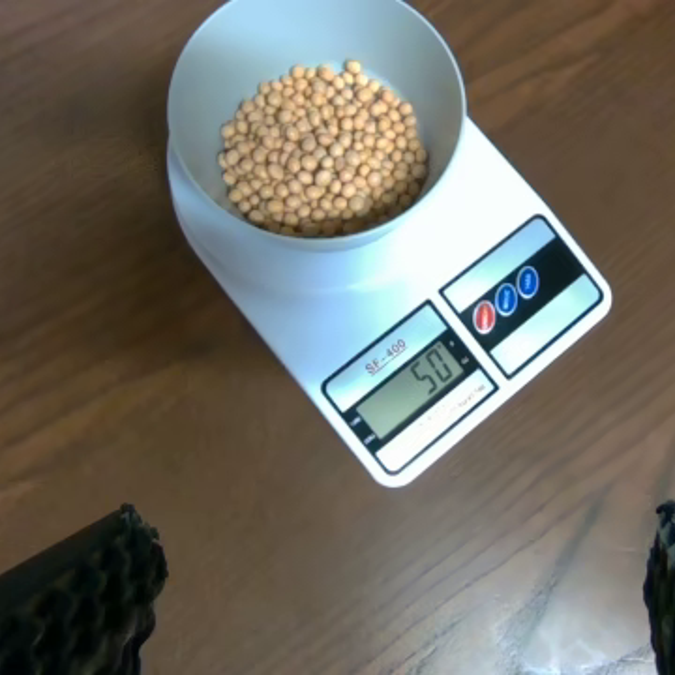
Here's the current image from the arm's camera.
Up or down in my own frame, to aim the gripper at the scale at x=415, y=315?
down
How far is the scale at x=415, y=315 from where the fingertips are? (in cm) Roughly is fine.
20 cm
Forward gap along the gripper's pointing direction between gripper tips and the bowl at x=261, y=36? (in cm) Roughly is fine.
23 cm
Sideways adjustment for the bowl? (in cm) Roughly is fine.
7 cm left
